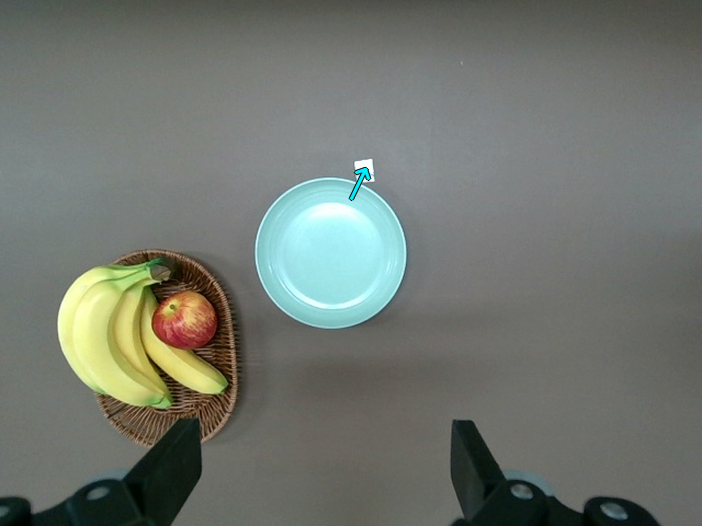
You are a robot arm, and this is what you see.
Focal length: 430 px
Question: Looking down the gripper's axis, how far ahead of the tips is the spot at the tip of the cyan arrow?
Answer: 41.5 cm

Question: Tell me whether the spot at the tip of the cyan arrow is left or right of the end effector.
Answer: right

